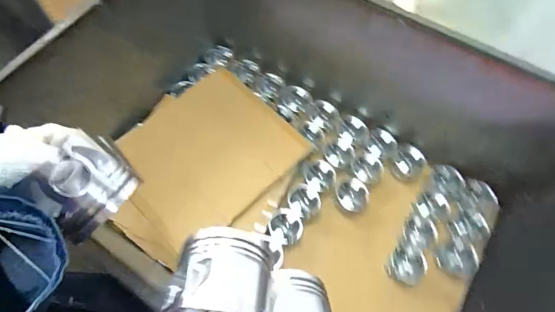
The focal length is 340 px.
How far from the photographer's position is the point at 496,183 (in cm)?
96.5

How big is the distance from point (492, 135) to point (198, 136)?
94.0 centimetres

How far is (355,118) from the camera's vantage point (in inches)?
43.32

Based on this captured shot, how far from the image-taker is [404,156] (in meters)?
1.06

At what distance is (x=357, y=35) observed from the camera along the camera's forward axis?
0.98m

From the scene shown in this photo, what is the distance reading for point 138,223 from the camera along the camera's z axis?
92.4 cm

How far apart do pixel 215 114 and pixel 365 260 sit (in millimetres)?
706

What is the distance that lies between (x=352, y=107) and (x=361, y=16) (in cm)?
30.7

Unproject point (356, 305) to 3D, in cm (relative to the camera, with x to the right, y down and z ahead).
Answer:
(22.8, 43.3, 98.9)

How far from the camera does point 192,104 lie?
126.4cm

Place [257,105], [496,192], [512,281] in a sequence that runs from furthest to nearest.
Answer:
1. [257,105]
2. [496,192]
3. [512,281]

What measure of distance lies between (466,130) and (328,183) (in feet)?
1.33

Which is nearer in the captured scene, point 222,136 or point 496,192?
point 496,192

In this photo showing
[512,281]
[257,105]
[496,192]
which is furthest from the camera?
[257,105]

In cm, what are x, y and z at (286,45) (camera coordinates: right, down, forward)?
(3.0, -36.0, 112.0)

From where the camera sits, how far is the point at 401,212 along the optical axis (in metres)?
1.02

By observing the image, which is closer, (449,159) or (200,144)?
(449,159)

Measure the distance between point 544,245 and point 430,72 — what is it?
0.52 metres

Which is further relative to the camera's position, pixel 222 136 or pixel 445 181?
pixel 222 136

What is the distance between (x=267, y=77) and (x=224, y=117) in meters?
0.21

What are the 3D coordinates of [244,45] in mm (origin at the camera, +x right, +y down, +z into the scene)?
(-111, -376, 1170)

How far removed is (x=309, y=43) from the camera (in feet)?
3.54

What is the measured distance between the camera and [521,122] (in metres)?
0.83
